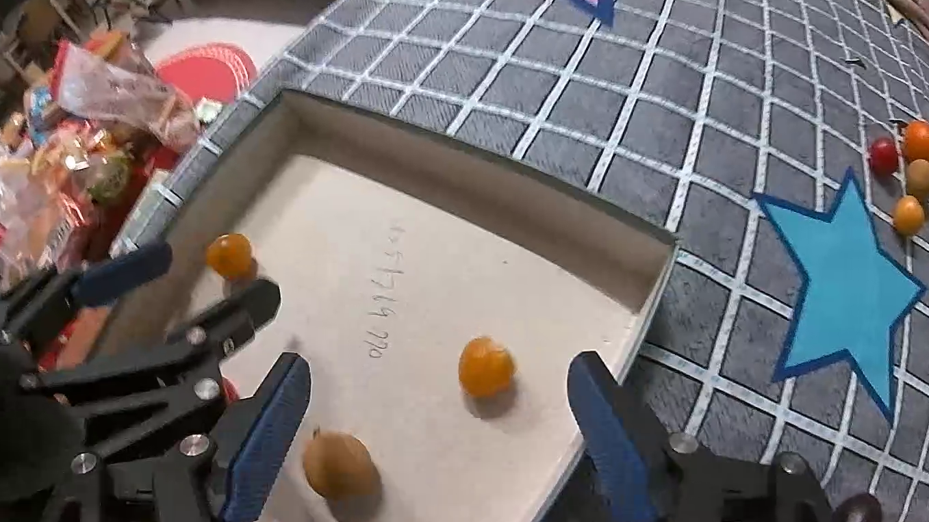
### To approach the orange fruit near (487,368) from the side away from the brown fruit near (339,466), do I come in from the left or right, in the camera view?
right

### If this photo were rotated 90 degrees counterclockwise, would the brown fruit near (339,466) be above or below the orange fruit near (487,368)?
below

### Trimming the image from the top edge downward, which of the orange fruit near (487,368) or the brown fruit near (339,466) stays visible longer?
the brown fruit

